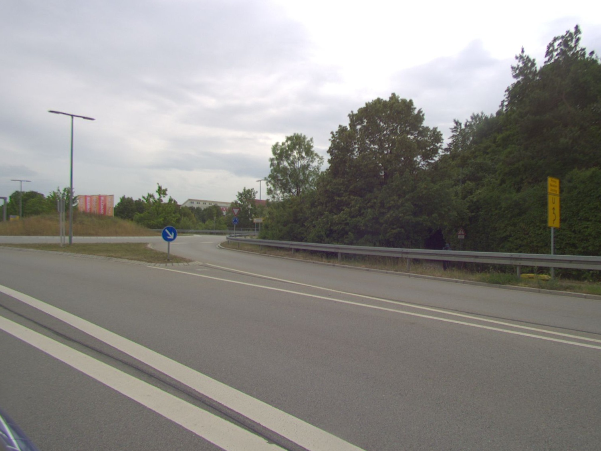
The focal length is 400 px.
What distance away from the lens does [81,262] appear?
1562 centimetres

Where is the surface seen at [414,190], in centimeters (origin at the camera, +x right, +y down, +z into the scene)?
(575, -174, 1995)

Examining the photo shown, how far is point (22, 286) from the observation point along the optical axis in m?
10.1

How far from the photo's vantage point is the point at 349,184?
20471mm

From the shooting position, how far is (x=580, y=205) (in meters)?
14.1

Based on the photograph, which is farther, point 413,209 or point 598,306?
point 413,209

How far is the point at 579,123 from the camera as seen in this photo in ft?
56.4

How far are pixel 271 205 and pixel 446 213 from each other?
16878 millimetres

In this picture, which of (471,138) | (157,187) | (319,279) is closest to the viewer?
(319,279)

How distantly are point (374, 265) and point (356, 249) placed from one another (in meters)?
0.98

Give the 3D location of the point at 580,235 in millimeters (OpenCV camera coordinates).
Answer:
(10211, 352, 14078)

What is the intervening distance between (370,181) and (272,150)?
13713 mm

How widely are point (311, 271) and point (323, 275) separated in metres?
1.46

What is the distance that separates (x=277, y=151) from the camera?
106 feet

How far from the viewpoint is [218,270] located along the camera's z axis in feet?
42.8

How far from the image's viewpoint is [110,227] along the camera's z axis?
4225cm

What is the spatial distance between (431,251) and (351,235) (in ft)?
19.1

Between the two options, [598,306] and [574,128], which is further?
[574,128]

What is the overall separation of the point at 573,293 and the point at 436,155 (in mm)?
13380

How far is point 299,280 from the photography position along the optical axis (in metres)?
10.7

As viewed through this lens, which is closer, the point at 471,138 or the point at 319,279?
the point at 319,279

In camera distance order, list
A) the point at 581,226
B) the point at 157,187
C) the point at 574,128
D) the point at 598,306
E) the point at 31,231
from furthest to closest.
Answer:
the point at 157,187
the point at 31,231
the point at 574,128
the point at 581,226
the point at 598,306

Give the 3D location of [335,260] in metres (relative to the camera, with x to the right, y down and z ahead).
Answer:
(1.57, 1.53, 17.72)
